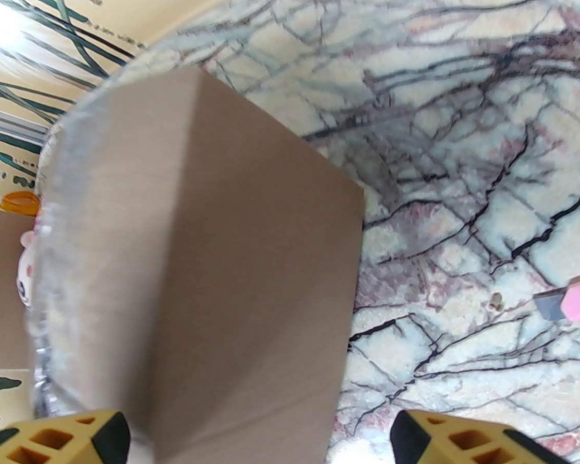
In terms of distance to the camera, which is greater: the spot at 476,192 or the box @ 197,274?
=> The spot at 476,192
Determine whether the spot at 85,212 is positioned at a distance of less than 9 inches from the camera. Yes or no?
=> Yes
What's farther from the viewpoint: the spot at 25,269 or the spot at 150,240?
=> The spot at 25,269
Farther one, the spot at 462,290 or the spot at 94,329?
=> The spot at 462,290
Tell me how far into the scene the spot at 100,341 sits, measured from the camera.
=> Approximately 4.0 inches
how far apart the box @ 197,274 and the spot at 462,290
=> Approximately 6.8 inches
